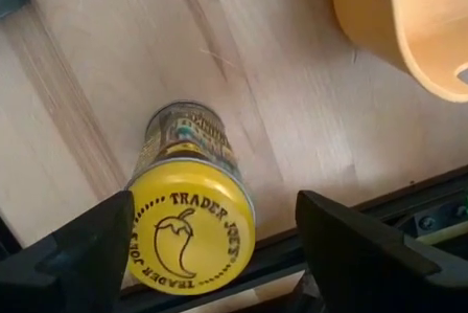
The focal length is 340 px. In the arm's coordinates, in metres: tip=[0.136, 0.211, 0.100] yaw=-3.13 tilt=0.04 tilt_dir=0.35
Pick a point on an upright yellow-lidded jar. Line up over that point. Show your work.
Upright yellow-lidded jar: pixel (190, 235)
Spot straight below the gripper: (219, 205)
Gap right in the picture ~ -0.009 m
Gap up in the picture ~ -0.008 m
Picture right, in the arm's axes = (cos(yaw), sin(yaw)) = (cos(-3.13), sin(-3.13)) = (-1.000, -0.012)
Picture up, in the arm's axes = (-sin(yaw), cos(yaw)) = (0.012, -1.000)
Move = gap right * picture right + gap up * picture up = -0.009 * (-1.000, -0.012) + (-0.008) * (0.012, -1.000) = (0.009, 0.008) m
Target = tip + move = (0.136, 0.211) + (0.009, 0.008) = (0.145, 0.219) m
Length of the move = sqrt(0.009**2 + 0.008**2) = 0.012 m
Lined up to begin with (within 0.02 m)? 0.012 < 0.02, so yes
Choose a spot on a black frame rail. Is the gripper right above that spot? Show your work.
Black frame rail: pixel (438, 202)
Spot straight below the gripper: (219, 205)
Gap right in the picture ~ 0.138 m
Gap up in the picture ~ -0.049 m
Picture right, in the arm's axes = (cos(yaw), sin(yaw)) = (cos(-3.13), sin(-3.13)) = (-1.000, -0.012)
Picture up, in the arm's axes = (-sin(yaw), cos(yaw)) = (0.012, -1.000)
Move = gap right * picture right + gap up * picture up = 0.138 * (-1.000, -0.012) + (-0.049) * (0.012, -1.000) = (-0.139, 0.047) m
Target = tip + move = (0.136, 0.211) + (-0.139, 0.047) = (-0.003, 0.258) m
Length of the move = sqrt((-0.139)**2 + 0.047**2) = 0.147 m
Lined up (within 0.02 m)? 0.147 >= 0.02, so no
